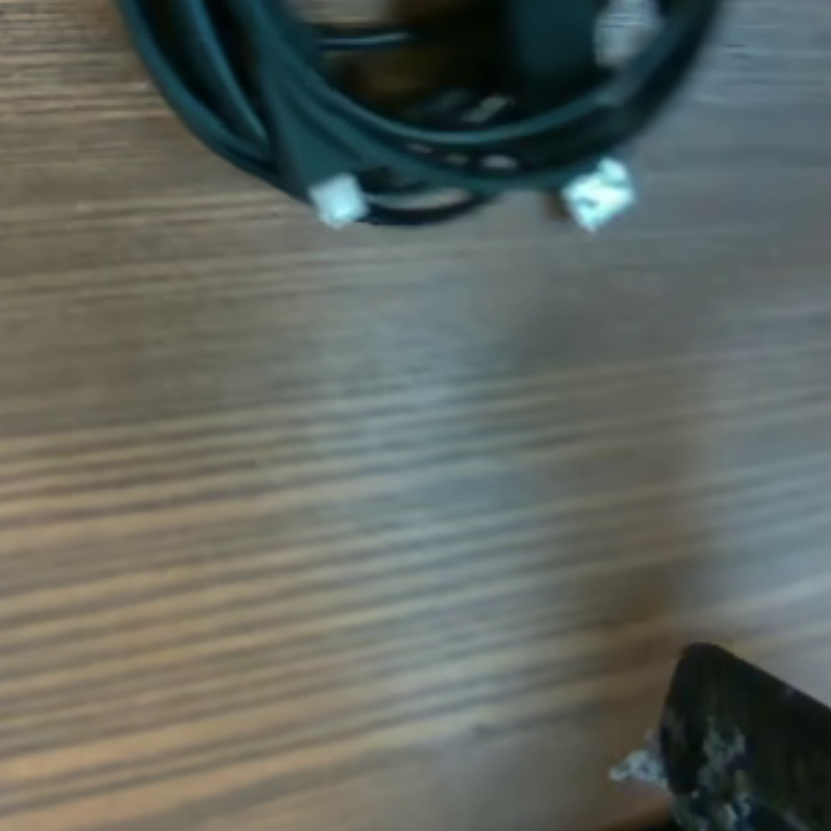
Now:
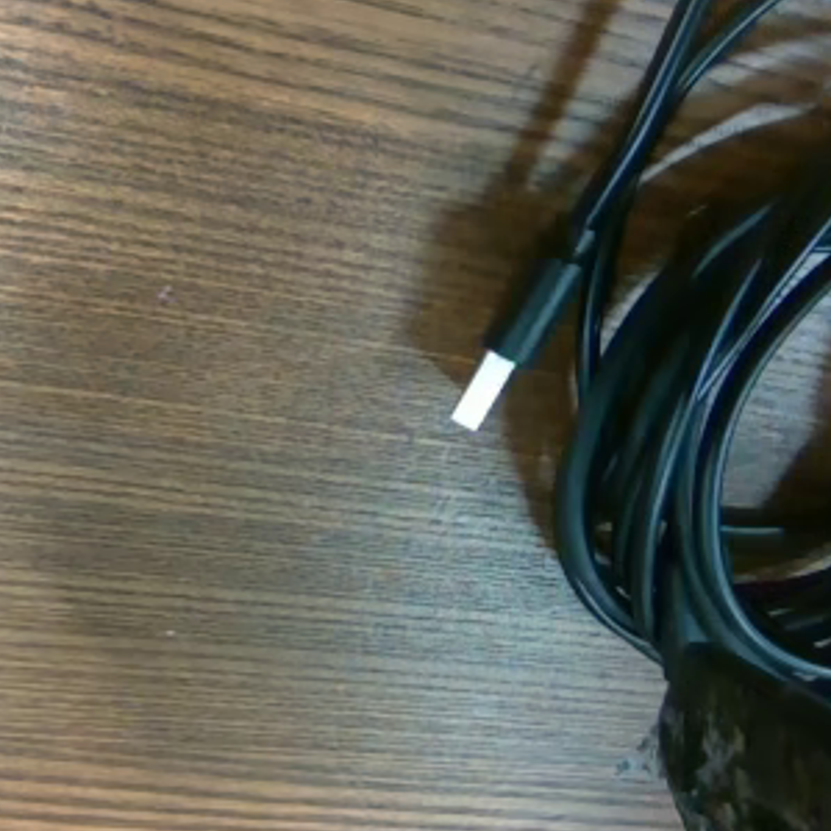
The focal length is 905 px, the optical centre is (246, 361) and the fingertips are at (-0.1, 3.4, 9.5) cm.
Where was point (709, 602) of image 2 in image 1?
[312, 102]
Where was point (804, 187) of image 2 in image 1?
out of view
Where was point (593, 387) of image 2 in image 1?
out of view
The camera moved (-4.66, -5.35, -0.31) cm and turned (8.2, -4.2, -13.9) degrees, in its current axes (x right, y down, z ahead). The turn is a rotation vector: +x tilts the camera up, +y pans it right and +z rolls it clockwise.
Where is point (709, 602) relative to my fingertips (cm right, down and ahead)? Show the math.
Same point in image 1: (312, 102)
Lens distortion: small
With the camera's turn undone = (312, 102) rotated by (-8.2, 4.2, 13.9) degrees = (420, 265)
Parallax in y = 265 - 602 = -337 px
Pixels from centre = 265 - 361 = -96 px
Depth = (focal length · move down - pixels from centre · move ahead) / parallax = (905 · (-5.35) - (-96) · (-0.31)) / (-337) = (-4841.75 - 29.76) / (-337) = -4871.51 / (-337) = 14.5 cm
Right of the camera = (x - centre x) · depth / focal length = (709 - 246) · 14.5 / 905 = 7.4 cm
Down from the camera = (y - centre y) · depth / focal length = (602 - 361) · 14.5 / 905 = 3.9 cm
From the fingertips = (right, down, depth) - fingertips = (7.4, 3.9, 14.5) - (-0.1, 3.4, 9.5) = (7.5, 0.5, 5.0) cm
Would closing now pinch that exact spot? no
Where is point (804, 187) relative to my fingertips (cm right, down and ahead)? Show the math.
Same point in image 1: out of view, so can't triangulate
Depth by eye ≈ 11.9 cm
Right of the camera = (x - centre x) · depth / focal length = (804 - 246) · 11.9 / 905 = 7.3 cm
Down from the camera = (y - centre y) · depth / focal length = (187 - 361) · 11.9 / 905 = -2.3 cm
From the fingertips = (right, down, depth) - fingertips = (7.3, -2.3, 11.9) - (-0.1, 3.4, 9.5) = (7.4, -5.7, 2.4) cm
Would closing now pinch that exact spot? no
